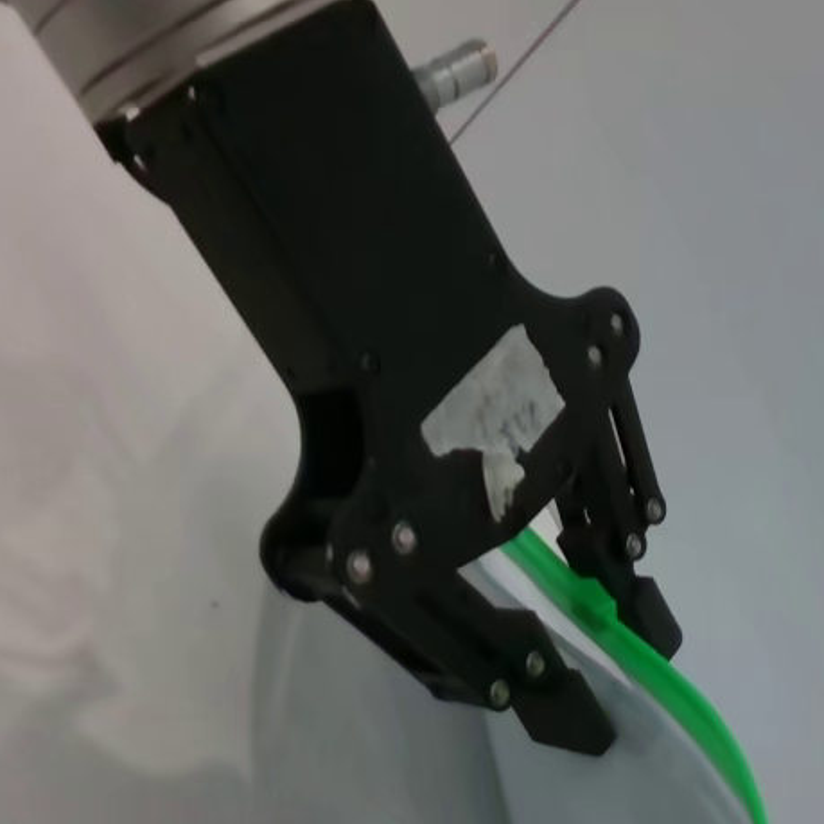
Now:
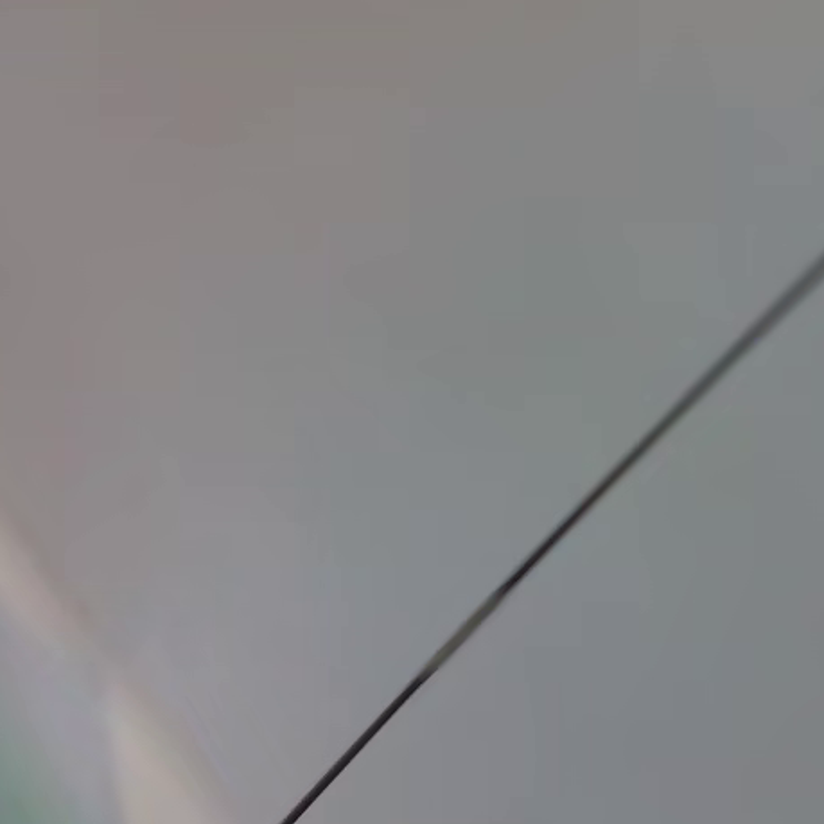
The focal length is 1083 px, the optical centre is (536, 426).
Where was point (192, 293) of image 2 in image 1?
out of view
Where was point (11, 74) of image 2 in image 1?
[696, 63]
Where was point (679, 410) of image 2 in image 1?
out of view
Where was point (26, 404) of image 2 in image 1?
[640, 380]
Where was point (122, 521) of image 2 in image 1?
[713, 513]
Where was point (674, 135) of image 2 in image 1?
out of view
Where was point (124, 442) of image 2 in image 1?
[732, 438]
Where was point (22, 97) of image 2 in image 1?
[702, 88]
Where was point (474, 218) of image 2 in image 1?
out of view
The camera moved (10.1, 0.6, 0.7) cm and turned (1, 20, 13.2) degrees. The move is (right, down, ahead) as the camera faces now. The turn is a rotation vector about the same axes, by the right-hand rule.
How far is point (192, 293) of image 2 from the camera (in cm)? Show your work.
Match in image 1: out of view, so can't triangulate
Estimated depth ≈ 48.3 cm
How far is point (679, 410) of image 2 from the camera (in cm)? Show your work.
Match in image 1: out of view, so can't triangulate
Estimated depth ≈ 39.7 cm
